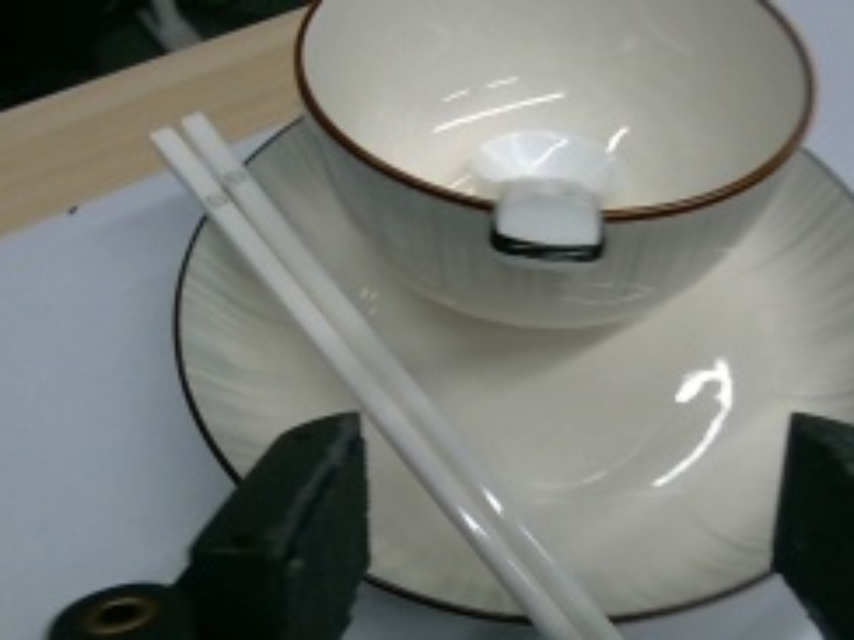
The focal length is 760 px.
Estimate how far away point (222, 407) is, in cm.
17.2
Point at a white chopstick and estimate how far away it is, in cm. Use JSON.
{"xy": [565, 617], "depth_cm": 15.9}
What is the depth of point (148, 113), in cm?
27.9
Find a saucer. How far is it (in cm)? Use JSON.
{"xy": [624, 417], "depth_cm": 19.8}
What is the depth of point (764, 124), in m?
0.175
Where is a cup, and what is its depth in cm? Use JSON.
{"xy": [554, 134], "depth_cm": 20.7}
